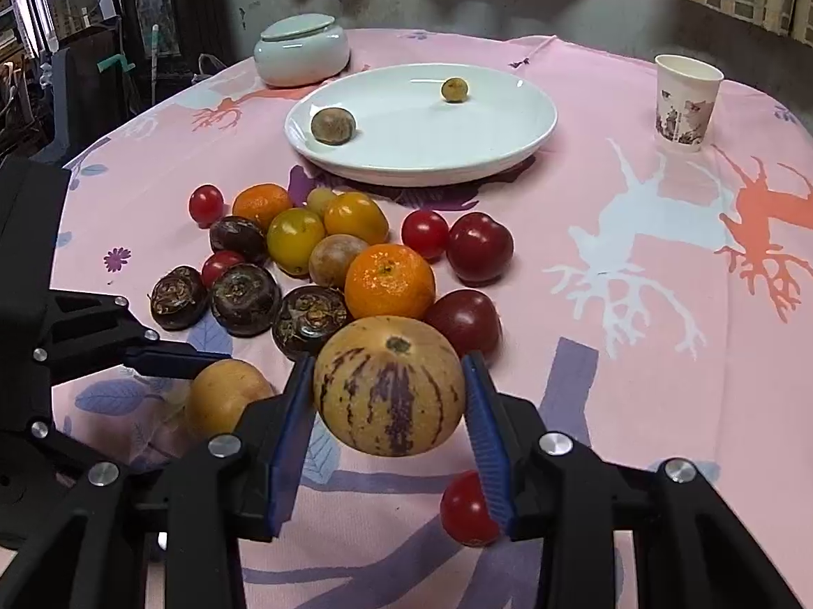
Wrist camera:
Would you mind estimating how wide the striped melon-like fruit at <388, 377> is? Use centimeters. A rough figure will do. 4
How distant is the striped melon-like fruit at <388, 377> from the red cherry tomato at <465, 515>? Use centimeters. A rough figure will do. 9
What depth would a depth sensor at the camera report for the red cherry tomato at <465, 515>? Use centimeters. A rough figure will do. 14
